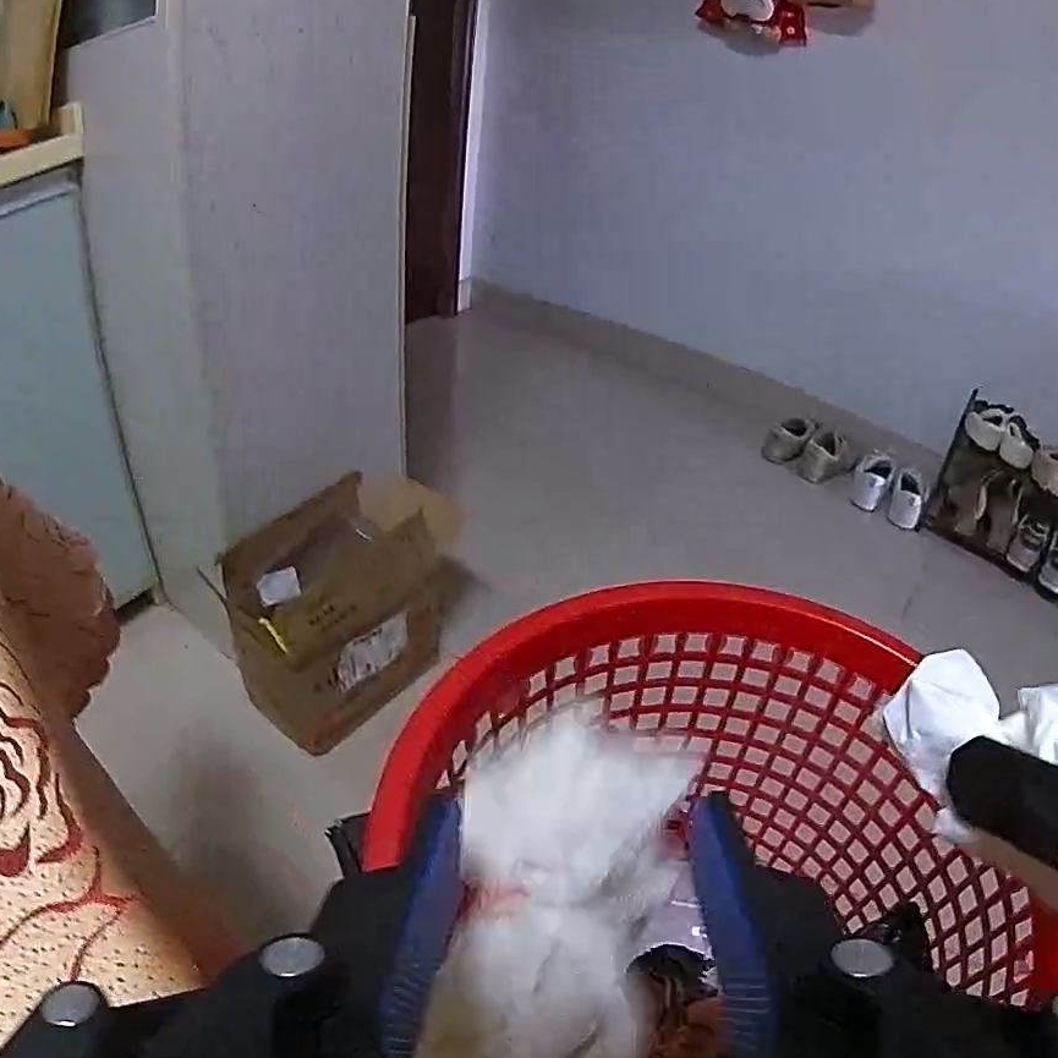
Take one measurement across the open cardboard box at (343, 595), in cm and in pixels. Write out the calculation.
Real size ~ 37.4 cm
Opposite edges: (242, 680), (452, 505)
Apparent size = sqrt((452 - 242)**2 + (680 - 505)**2) = 273 px
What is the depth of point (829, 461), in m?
1.604
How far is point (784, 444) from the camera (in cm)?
164.2
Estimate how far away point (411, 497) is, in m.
1.010
